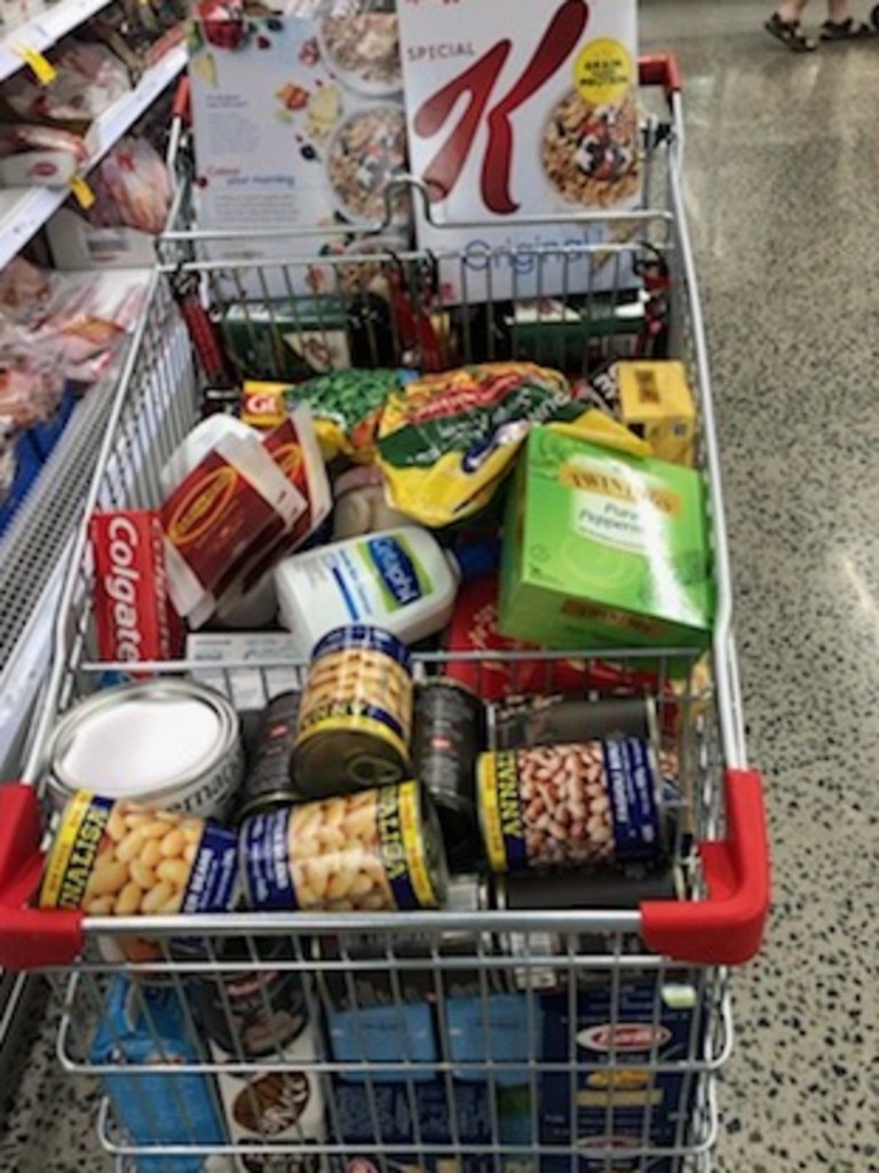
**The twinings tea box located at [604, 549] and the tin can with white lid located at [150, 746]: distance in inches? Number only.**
12.5

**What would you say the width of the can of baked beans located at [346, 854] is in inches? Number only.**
2.5

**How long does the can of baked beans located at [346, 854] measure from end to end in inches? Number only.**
4.4

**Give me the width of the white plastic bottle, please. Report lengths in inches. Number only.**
2.7

